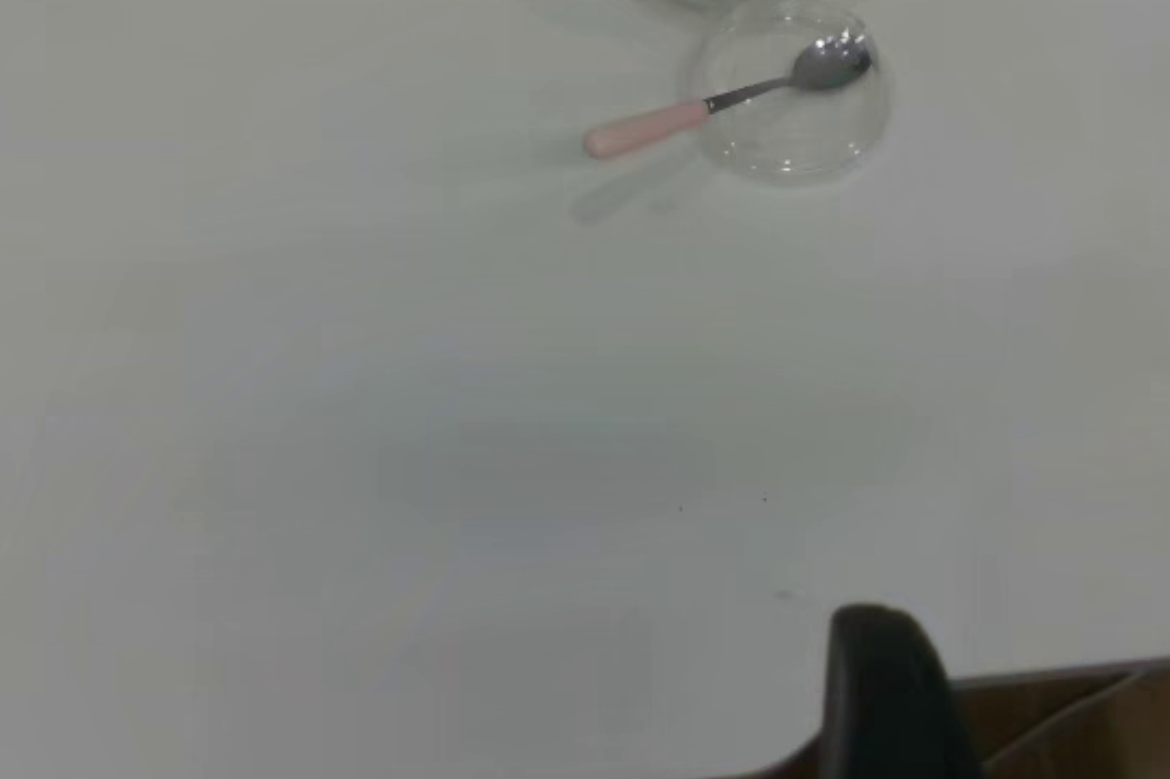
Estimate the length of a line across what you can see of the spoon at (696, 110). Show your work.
True size: about 12.8 cm
Edge pixels: (588, 150), (868, 49)
Size in pixels = sqrt((868 - 588)^2 + (150 - 49)^2) = 298 px
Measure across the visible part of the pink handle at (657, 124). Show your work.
True size: about 5.5 cm
Edge pixels: (585, 149), (707, 108)
Size in pixels = sqrt((707 - 585)^2 + (149 - 108)^2) = 129 px
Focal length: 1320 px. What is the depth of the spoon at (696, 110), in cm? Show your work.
Depth = focal length * true size / size in pixels = 1320 * 12.8 / 298 = 56.7 cm
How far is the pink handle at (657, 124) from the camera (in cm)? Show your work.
Depth = focal length * true size / size in pixels = 1320 * 5.5 / 129 = 56.3 cm
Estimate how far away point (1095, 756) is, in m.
1.260
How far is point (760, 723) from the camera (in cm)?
45.3
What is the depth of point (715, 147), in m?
0.549
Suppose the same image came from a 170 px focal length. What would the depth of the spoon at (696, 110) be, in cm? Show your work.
Depth = focal length * true size / size in pixels = 170 * 12.8 / 298 = 7.3 cm
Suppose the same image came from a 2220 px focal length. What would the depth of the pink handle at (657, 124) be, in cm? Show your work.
Depth = focal length * true size / size in pixels = 2220 * 5.5 / 129 = 94.7 cm
